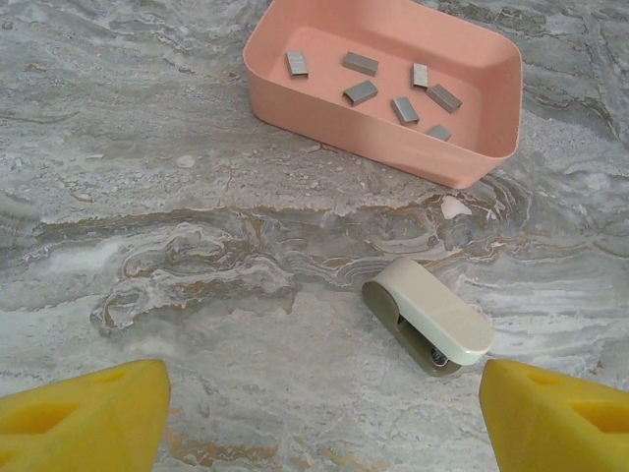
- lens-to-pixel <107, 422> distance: 6.9 cm.
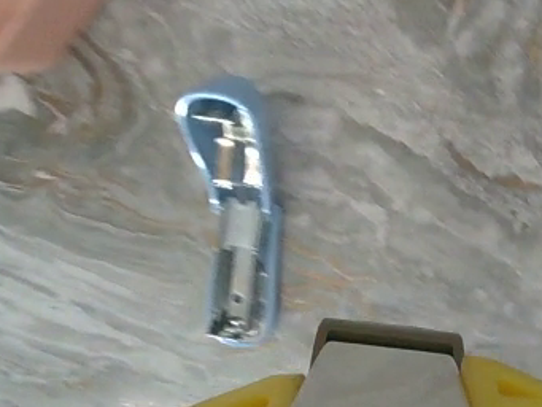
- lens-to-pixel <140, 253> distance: 27.2 cm.
